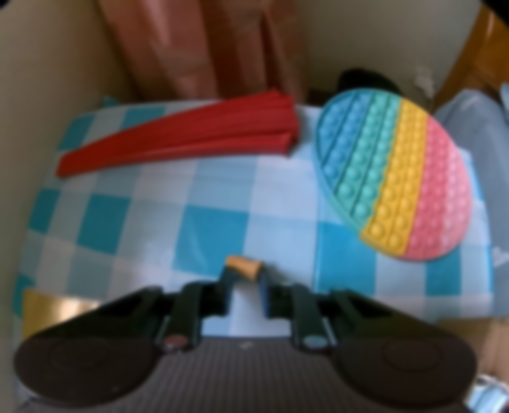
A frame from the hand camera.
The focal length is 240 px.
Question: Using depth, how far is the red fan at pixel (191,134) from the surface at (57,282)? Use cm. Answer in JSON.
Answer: {"estimate_cm": 19.9}

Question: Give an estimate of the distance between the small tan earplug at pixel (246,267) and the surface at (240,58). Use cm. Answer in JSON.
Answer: {"estimate_cm": 34.9}

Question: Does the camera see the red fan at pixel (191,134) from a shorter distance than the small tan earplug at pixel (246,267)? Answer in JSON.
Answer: {"estimate": false}

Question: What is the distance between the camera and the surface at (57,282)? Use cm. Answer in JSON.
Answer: {"estimate_cm": 17.4}

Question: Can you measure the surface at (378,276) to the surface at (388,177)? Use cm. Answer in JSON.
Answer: {"estimate_cm": 8.6}

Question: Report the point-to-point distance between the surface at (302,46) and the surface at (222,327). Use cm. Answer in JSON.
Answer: {"estimate_cm": 85.4}

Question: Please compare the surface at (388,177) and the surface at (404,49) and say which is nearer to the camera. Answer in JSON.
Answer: {"estimate": "surface at (388,177)"}

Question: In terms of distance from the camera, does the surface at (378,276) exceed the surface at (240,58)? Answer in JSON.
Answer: {"estimate": false}

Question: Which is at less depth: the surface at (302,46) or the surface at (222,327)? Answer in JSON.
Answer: {"estimate": "surface at (222,327)"}

